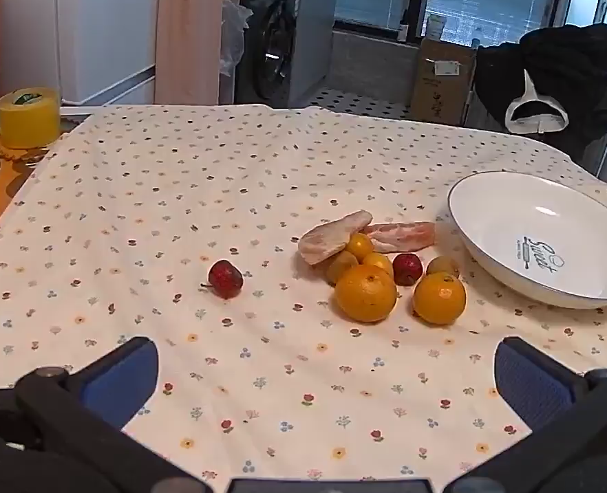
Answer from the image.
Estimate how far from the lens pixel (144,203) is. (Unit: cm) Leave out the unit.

46.0

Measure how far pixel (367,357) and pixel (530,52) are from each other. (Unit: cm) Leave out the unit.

124.3

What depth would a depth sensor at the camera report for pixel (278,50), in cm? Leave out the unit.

203.9

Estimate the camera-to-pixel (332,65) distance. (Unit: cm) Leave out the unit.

293.6

